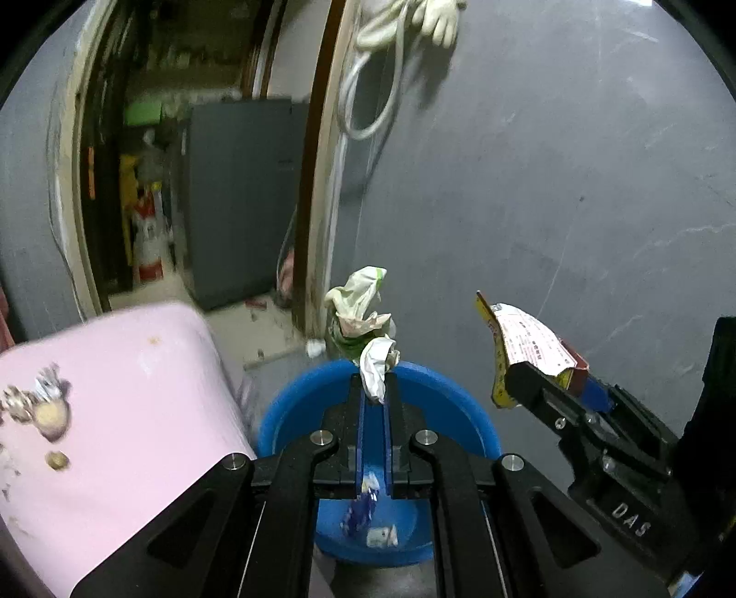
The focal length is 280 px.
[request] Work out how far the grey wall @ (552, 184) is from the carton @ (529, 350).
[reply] They're about 48.3 cm apart.
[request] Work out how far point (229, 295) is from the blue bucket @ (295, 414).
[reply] They're about 95.5 cm apart.
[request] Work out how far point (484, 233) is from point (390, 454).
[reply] They're about 60.4 cm apart.
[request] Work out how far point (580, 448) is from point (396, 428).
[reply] They're about 7.9 cm apart.
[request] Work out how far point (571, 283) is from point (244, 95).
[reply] They're about 196.0 cm apart.
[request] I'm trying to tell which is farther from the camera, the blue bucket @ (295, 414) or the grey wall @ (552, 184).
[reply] Probably the grey wall.
